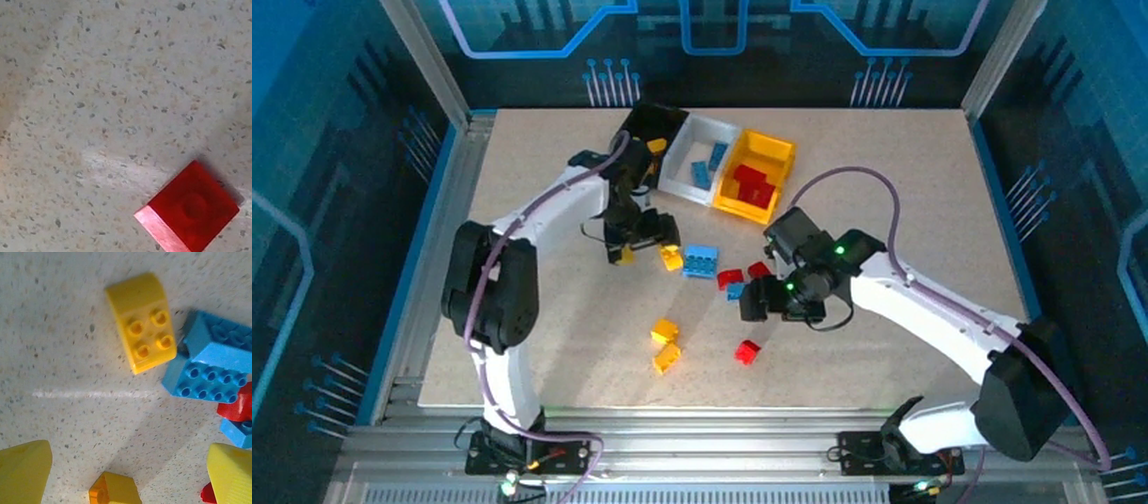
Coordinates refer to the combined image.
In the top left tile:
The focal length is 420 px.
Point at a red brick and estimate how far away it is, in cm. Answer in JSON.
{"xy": [186, 209], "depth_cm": 18.7}
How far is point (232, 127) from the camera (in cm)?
18.9
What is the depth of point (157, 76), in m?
0.195
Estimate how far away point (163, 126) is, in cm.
20.1
